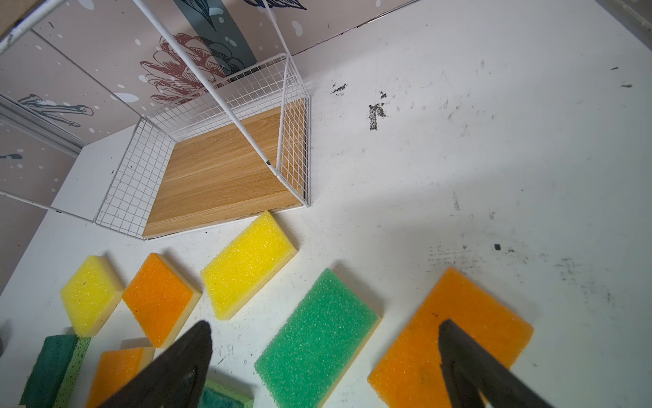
Which side of the green sponge seen at x=302, y=364, left or right from the camera's view, is farther from the orange sponge seen at x=161, y=298 for a hand to reach in?

Right

To push the orange sponge seen at x=161, y=298 closer to the green sponge seen at x=302, y=364, which way in the camera image should the gripper shove it, left or right?

Right

Which is safer from a crop that removes the bottom part of the photo, the orange sponge seen at x=161, y=298 or the green sponge seen at x=302, y=364?

The orange sponge

